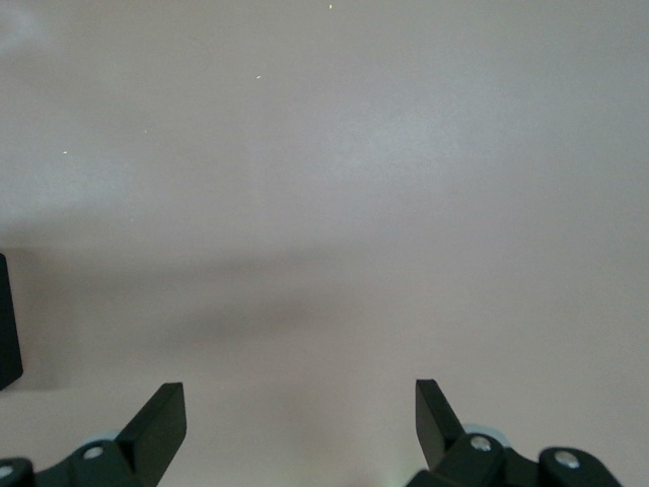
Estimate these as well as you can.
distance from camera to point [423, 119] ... 60.8 centimetres
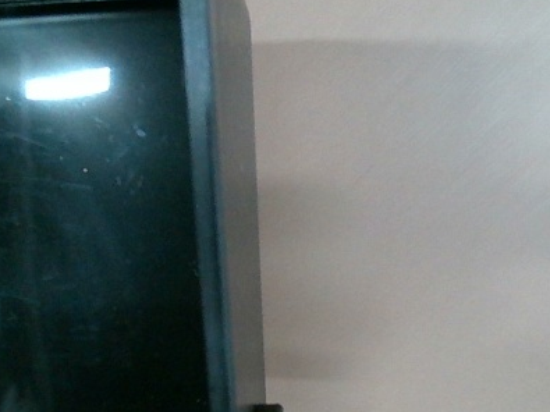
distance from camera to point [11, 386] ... 20.7 centimetres
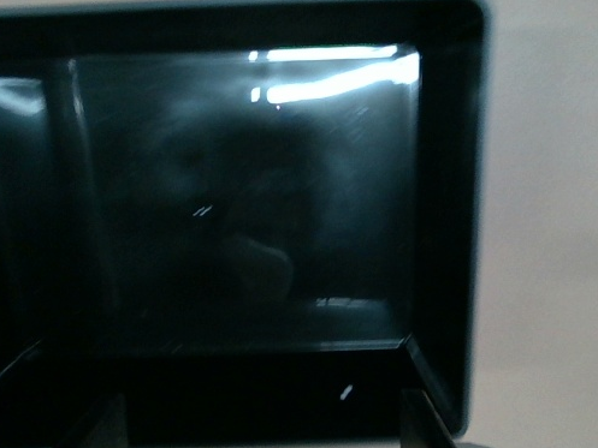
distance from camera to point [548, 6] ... 30.9 centimetres
